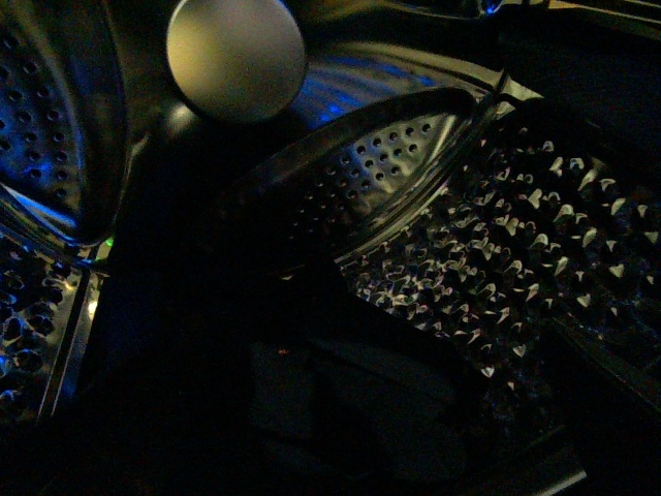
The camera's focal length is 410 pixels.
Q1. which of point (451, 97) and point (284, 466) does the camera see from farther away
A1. Point (451, 97)

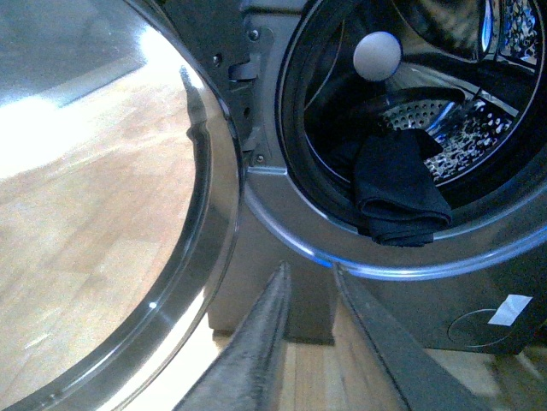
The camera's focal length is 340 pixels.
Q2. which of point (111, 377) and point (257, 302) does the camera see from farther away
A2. Point (111, 377)

